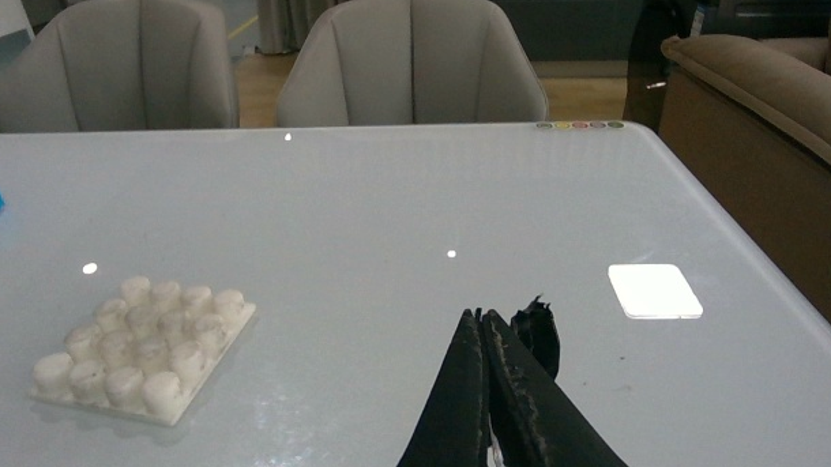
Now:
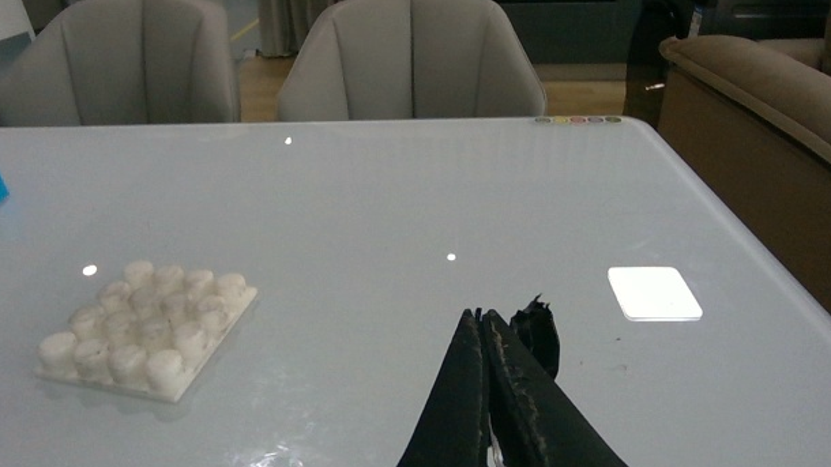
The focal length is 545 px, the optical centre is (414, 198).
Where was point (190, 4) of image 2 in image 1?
[187, 7]
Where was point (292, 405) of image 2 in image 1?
[291, 428]
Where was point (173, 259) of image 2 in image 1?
[171, 273]
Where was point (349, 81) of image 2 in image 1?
[348, 84]
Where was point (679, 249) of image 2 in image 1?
[682, 262]
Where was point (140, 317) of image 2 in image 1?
[137, 337]
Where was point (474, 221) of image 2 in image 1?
[475, 232]
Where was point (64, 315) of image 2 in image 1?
[60, 332]
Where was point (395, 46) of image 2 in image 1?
[395, 49]
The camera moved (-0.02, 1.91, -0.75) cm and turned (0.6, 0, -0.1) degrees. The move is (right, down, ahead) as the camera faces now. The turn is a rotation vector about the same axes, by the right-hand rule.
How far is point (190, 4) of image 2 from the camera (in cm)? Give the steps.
Same point in image 1: (187, 7)
Lens distortion: small
With the camera's turn undone = (187, 7) rotated by (-0.6, 0, 0.1) degrees = (188, 13)
Shift in y = 13 - 4 = 9 px, too small to triangulate
Depth ≈ 104.0 cm
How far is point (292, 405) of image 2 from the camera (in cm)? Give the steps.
Same point in image 1: (291, 428)
Lens distortion: small
With the camera's turn undone = (291, 428) rotated by (-0.6, 0, 0.1) degrees = (290, 435)
Shift in y = 435 - 405 = 30 px
Pixels from centre = 435 - 198 = 237 px
Depth = (focal length · move down - pixels from centre · move ahead) / shift = (545 · 1.91 - 237 · (-0.75)) / 30 = (1040.95 - (-177.75)) / 30 = 1218.7 / 30 = 40.6 cm
